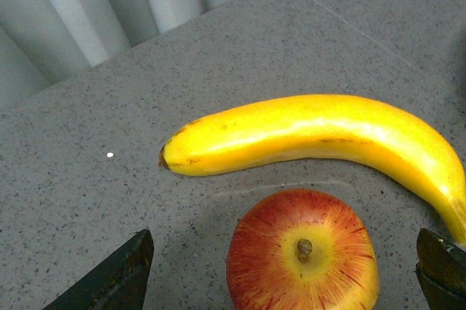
Relative to the gripper, is the apple at x=302, y=275 on the left? Answer yes or no.
no
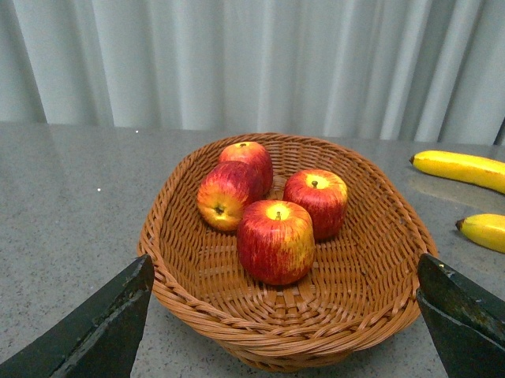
Relative to the gripper, is the apple basket at x=355, y=299 on the left? Answer yes or no.
no
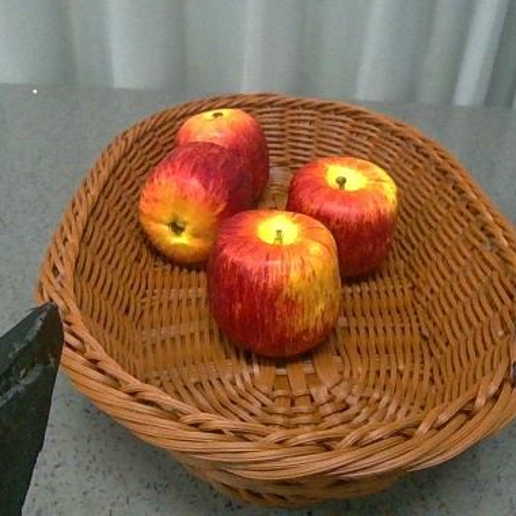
Relative to the gripper, is the apple basket at x=409, y=383 on the left? Answer yes or no.
no
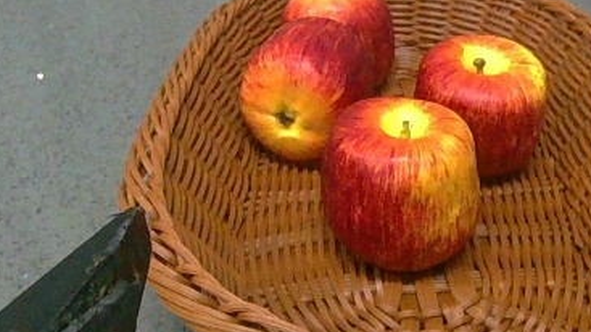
Relative to the gripper, is the red-and-yellow apple at x=309, y=70 on the left? Answer yes or no.
yes
